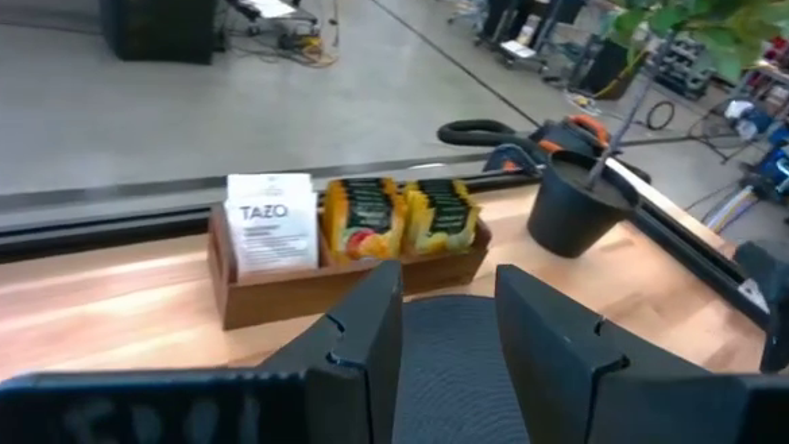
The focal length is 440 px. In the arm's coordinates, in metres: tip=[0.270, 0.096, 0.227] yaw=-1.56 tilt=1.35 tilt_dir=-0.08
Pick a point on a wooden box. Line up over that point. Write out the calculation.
Wooden box: pixel (263, 297)
Spot straight below the gripper: below the image
Error right in the image ≈ -0.052 m
Error up in the image ≈ 0.153 m
Image right, in the arm's axes = (cos(yaw), sin(yaw)) = (cos(-1.56), sin(-1.56)) = (0.011, -1.000)
Image up, in the arm's axes = (-sin(yaw), cos(yaw)) = (1.000, 0.011)
Move = error right * image right + error up * image up = -0.052 * (0.011, -1.000) + 0.153 * (1.000, 0.011) = (0.152, 0.054) m
Goal = tip + move = (0.270, 0.096) + (0.152, 0.054) = (0.422, 0.150) m
Distance to move = sqrt(0.152^2 + 0.054^2) = 0.161 m
Already lined up (within 0.02 m)? 0.161 >= 0.02, so no
